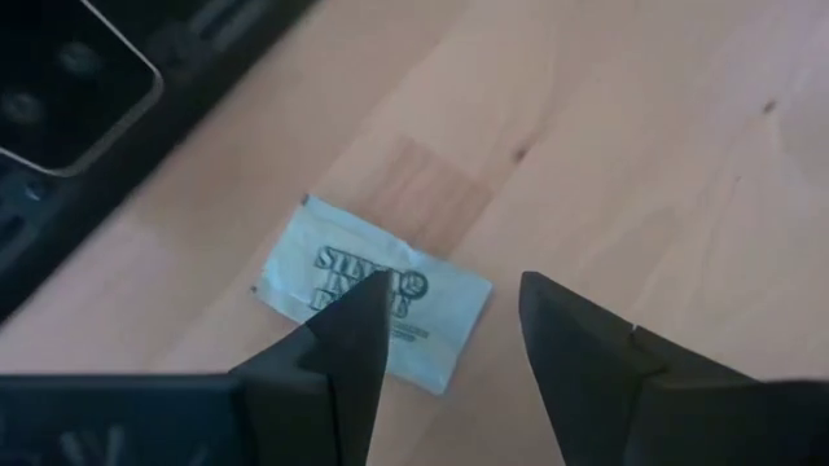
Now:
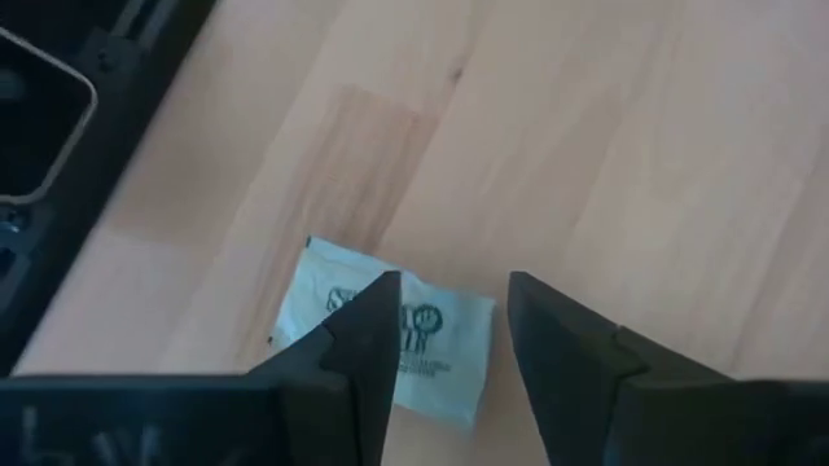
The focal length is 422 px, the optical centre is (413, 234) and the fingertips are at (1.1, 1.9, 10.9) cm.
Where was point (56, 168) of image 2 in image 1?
[100, 147]
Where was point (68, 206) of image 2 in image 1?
[94, 187]
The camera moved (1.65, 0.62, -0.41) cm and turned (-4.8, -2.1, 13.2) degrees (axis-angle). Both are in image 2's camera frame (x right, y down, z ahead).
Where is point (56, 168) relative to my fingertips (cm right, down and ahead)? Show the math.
Same point in image 1: (100, 147)
Lens distortion: small
With the camera's turn undone = (100, 147) rotated by (4.8, 2.1, -13.2) degrees = (104, 184)
Disparity in x = 104 - 56 = 48 px
Pixels from centre = 104 - 413 = -309 px
Depth = (focal length × move right - pixels from centre × move ahead) / disparity = (422 × 1.65 - (-309) × (-0.41)) / 48 = (696.3 - 126.69) / 48 = 569.61 / 48 = 11.9 cm
Right of the camera = (x - centre x) × depth / focal length = (56 - 413) × 11.9 / 422 = -10.1 cm
Down from the camera = (y - centre y) × depth / focal length = (168 - 234) × 11.9 / 422 = -1.9 cm
Offset = (right, down, depth) - fingertips = (-10.1, -1.9, 11.9) - (1.1, 1.9, 10.9) = (-11.2, -3.8, 1.0) cm
If I closed now, would that point be between the fingertips? no
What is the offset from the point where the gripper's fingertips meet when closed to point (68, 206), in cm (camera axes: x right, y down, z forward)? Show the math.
Same point in image 1: (94, 187)
Lens distortion: small
With the camera's turn undone = (94, 187) rotated by (4.8, 2.1, -13.2) degrees = (110, 224)
Disparity in x = 110 - 68 = 42 px
Pixels from centre = 110 - 413 = -303 px
Depth = (focal length × move right - pixels from centre × move ahead) / disparity = (422 × 1.65 - (-303) × (-0.41)) / 42 = (696.3 - 124.23) / 42 = 572.07 / 42 = 13.6 cm
Right of the camera ≈ -11.3 cm
Down from the camera ≈ -0.9 cm
Offset = (right, down, depth) - fingertips = (-11.3, -0.9, 13.6) - (1.1, 1.9, 10.9) = (-12.4, -2.8, 2.7) cm
If I closed now, would that point be between the fingertips? no
